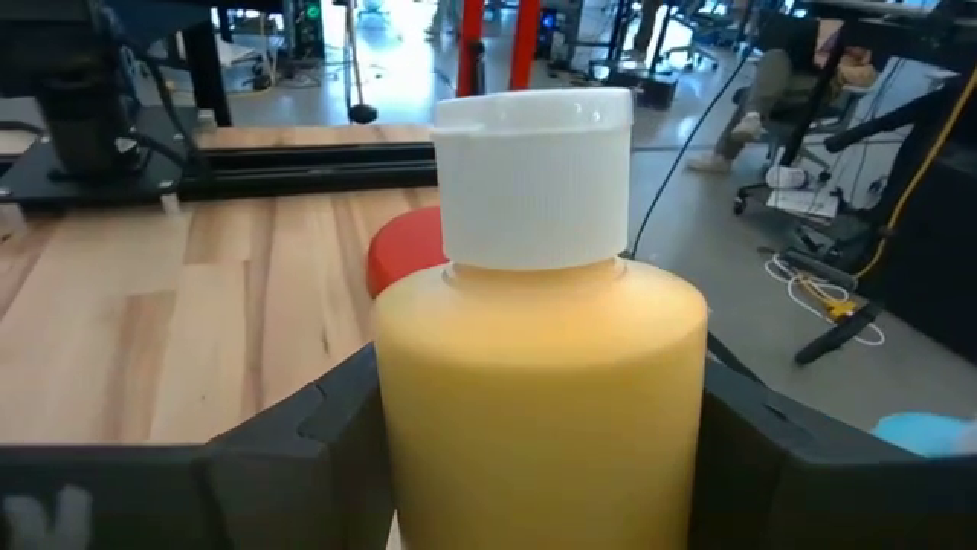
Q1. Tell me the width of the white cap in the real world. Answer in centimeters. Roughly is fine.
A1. 3

